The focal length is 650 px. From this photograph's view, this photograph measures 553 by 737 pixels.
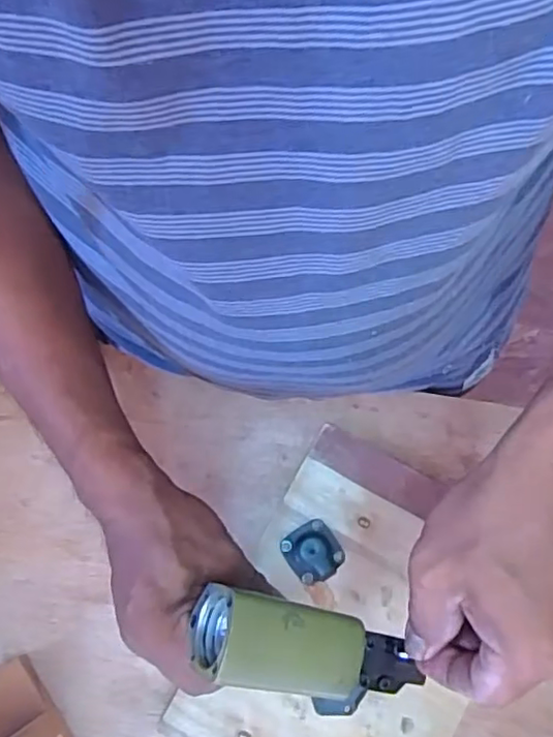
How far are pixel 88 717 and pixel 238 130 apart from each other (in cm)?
45.1

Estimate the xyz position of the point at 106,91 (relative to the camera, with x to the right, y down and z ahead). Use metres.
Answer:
(-0.054, -0.086, 0.217)

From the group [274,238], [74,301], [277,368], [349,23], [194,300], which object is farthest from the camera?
[74,301]

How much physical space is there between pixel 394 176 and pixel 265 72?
0.056 meters

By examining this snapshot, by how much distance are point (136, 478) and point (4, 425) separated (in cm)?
23.9

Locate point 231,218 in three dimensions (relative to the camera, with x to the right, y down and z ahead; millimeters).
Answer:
(-18, -55, 256)

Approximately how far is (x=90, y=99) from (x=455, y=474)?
432mm

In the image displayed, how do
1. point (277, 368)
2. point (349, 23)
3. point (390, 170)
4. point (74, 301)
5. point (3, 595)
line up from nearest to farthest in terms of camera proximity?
point (349, 23) < point (390, 170) < point (277, 368) < point (74, 301) < point (3, 595)

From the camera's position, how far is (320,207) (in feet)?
0.821

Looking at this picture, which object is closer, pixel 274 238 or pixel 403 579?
pixel 274 238

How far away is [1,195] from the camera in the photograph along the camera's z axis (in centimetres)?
35.4

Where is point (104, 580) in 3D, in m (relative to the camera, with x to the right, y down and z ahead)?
(-0.142, 0.176, 0.513)

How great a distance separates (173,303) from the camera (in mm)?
319

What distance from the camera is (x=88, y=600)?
1.641ft

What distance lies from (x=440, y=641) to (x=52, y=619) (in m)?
0.335

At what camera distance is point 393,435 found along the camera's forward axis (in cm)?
56.1

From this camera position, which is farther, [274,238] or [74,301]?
[74,301]

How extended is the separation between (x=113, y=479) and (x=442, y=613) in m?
0.185

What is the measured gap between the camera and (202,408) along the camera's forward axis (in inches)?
22.07

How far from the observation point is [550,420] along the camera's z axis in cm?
28.6

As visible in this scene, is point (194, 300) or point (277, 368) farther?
point (277, 368)

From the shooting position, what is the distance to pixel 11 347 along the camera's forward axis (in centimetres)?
35.3

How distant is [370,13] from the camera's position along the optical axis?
196 mm
